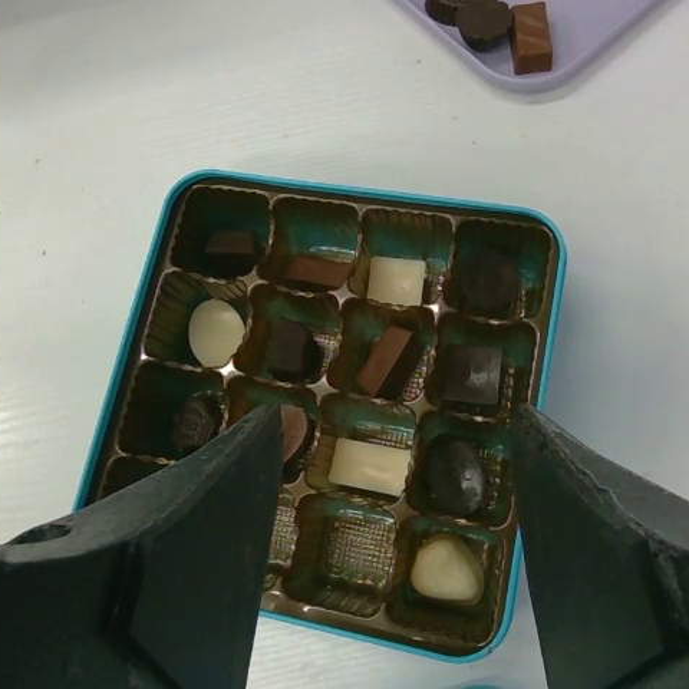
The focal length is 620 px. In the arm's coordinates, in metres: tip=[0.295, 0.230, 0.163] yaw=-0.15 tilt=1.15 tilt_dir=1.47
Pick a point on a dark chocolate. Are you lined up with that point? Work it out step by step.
Dark chocolate: pixel (455, 480)
Spot straight below the gripper: (424, 458)
Error right in the picture: about 0.013 m
Error up in the picture: about -0.010 m
Picture right, in the arm's axes = (cos(yaw), sin(yaw)) = (cos(-0.15), sin(-0.15)) = (0.989, -0.149)
Picture up, in the arm's axes = (-sin(yaw), cos(yaw)) = (0.149, 0.989)
Move = error right * picture right + error up * picture up = 0.013 * (0.989, -0.149) + (-0.010) * (0.149, 0.989) = (0.011, -0.012) m
Goal = tip + move = (0.295, 0.230) + (0.011, -0.012) = (0.306, 0.218) m
Distance to move = sqrt(0.011^2 + (-0.012)^2) = 0.016 m
Lined up (within 0.02 m)? 0.016 < 0.02, so yes
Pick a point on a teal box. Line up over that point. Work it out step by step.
Teal box: pixel (350, 531)
Spot straight below the gripper: (424, 458)
Error right in the picture: about -0.035 m
Error up in the picture: about -0.032 m
Picture right, in the arm's axes = (cos(yaw), sin(yaw)) = (cos(-0.15), sin(-0.15)) = (0.989, -0.149)
Picture up, in the arm's axes = (-sin(yaw), cos(yaw)) = (0.149, 0.989)
Move = error right * picture right + error up * picture up = -0.035 * (0.989, -0.149) + (-0.032) * (0.149, 0.989) = (-0.039, -0.026) m
Goal = tip + move = (0.295, 0.230) + (-0.039, -0.026) = (0.256, 0.204) m
Distance to move = sqrt((-0.039)^2 + (-0.026)^2) = 0.047 m
Lined up already (within 0.02 m)? 0.047 >= 0.02, so no
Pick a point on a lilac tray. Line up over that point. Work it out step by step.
Lilac tray: pixel (594, 29)
Spot straight below the gripper: (424, 458)
Error right in the picture: about 0.095 m
Error up in the picture: about 0.236 m
Picture right, in the arm's axes = (cos(yaw), sin(yaw)) = (cos(-0.15), sin(-0.15)) = (0.989, -0.149)
Picture up, in the arm's axes = (-sin(yaw), cos(yaw)) = (0.149, 0.989)
Move = error right * picture right + error up * picture up = 0.095 * (0.989, -0.149) + 0.236 * (0.149, 0.989) = (0.129, 0.219) m
Goal = tip + move = (0.295, 0.230) + (0.129, 0.219) = (0.424, 0.449) m
Distance to move = sqrt(0.129^2 + 0.219^2) = 0.254 m
Lined up already (within 0.02 m)? 0.254 >= 0.02, so no
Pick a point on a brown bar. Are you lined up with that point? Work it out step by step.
Brown bar: pixel (536, 42)
Spot straight below the gripper: (424, 458)
Error right in the picture: about 0.060 m
Error up in the picture: about 0.217 m
Picture right, in the arm's axes = (cos(yaw), sin(yaw)) = (cos(-0.15), sin(-0.15)) = (0.989, -0.149)
Picture up, in the arm's axes = (-sin(yaw), cos(yaw)) = (0.149, 0.989)
Move = error right * picture right + error up * picture up = 0.060 * (0.989, -0.149) + 0.217 * (0.149, 0.989) = (0.092, 0.206) m
Goal = tip + move = (0.295, 0.230) + (0.092, 0.206) = (0.387, 0.436) m
Distance to move = sqrt(0.092^2 + 0.206^2) = 0.226 m
Lined up (within 0.02 m)? 0.226 >= 0.02, so no
